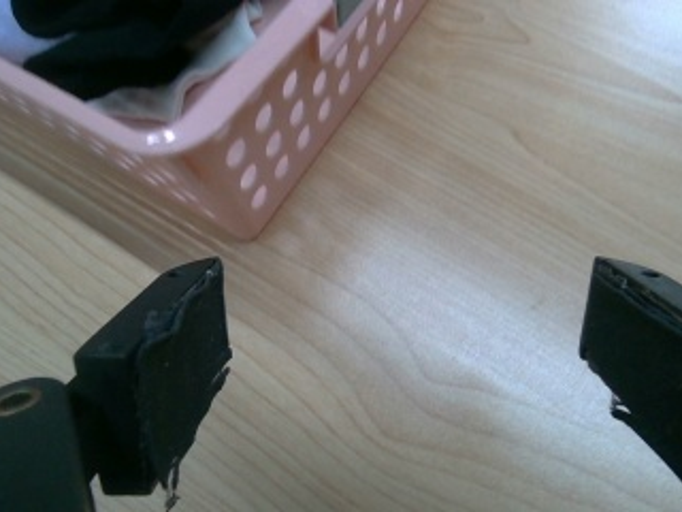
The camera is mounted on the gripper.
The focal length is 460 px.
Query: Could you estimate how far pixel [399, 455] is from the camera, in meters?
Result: approx. 0.162 m
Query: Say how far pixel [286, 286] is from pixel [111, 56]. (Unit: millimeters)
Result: approx. 114 mm
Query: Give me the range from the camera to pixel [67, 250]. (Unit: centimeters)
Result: approx. 20.6 cm
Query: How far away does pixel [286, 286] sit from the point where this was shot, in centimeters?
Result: approx. 18.8 cm
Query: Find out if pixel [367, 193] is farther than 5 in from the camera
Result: yes
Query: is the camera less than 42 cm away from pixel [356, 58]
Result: yes
